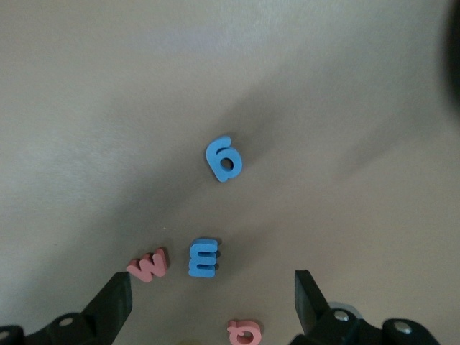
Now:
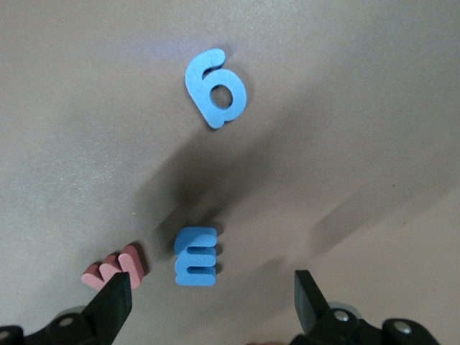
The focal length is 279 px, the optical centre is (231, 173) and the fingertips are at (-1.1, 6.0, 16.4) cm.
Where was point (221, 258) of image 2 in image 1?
[219, 259]
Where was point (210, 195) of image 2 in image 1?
[216, 219]
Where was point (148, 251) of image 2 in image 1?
[171, 253]
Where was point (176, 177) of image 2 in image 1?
[194, 208]
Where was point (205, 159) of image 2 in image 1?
[214, 199]
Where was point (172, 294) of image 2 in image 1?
[185, 282]
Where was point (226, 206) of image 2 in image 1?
[225, 227]
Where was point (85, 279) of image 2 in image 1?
[129, 269]
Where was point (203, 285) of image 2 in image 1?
[206, 277]
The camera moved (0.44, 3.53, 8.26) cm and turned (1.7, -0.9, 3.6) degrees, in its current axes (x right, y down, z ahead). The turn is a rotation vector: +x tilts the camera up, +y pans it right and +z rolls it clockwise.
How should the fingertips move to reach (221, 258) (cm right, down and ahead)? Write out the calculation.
In image 1: (219, 259)
Lens distortion: small, but the point shifts too little to triangulate reliably
Depth ≈ 16.9 cm
Right of the camera = (x − centre x) × depth ÷ focal length = (221 − 231) × 16.9 ÷ 279 = -0.6 cm
Down from the camera = (y − centre y) × depth ÷ focal length = (258 − 173) × 16.9 ÷ 279 = 5.1 cm
Offset = (right, down, depth) − fingertips = (-0.6, 5.1, 16.9) − (-1.1, 6.0, 16.4) = (0.5, -0.9, 0.5) cm
If I closed now, would that point be between the fingertips? maybe
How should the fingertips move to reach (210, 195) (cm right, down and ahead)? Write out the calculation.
In image 1: (216, 219)
Lens distortion: small
Without the rotation = (216, 219) rotated by (-1.7, 0.9, -3.6) degrees = (224, 228)
Shift in y = 228 − 195 = 33 px
Pixels from centre = 228 − 173 = 55 px
Depth = (focal length × move down − pixels from centre × move ahead) ÷ shift = (279 × 3.53 − 55 × 8.26) ÷ 33 = (984.87 − 454.3) ÷ 33 = 530.57 ÷ 33 = 16.1 cm
Right of the camera = (x − centre x) × depth ÷ focal length = (210 − 231) × 16.1 ÷ 279 = -1.2 cm
Down from the camera = (y − centre y) × depth ÷ focal length = (195 − 173) × 16.1 ÷ 279 = 1.3 cm
Offset = (right, down, depth) − fingertips = (-1.2, 1.3, 16.1) − (-1.1, 6.0, 16.4) = (-0.1, -4.7, -0.3) cm
If I closed now, would that point be between the fingertips? no
